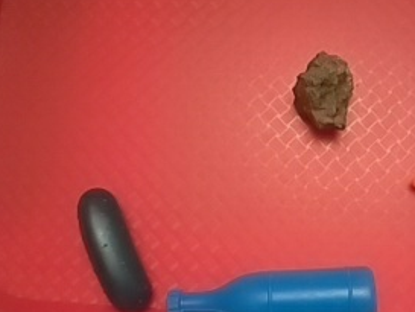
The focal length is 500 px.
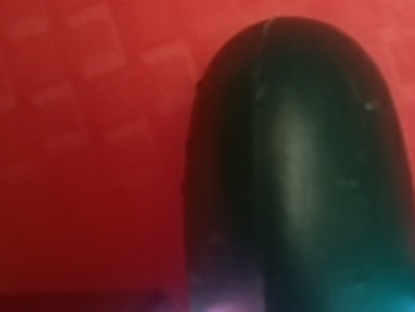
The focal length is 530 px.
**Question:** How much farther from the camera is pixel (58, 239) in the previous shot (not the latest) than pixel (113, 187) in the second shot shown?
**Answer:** 9.2in

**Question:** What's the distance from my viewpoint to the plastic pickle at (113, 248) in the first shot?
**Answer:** Roughly 11.8in

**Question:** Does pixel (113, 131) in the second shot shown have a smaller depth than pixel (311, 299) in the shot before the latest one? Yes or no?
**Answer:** Yes

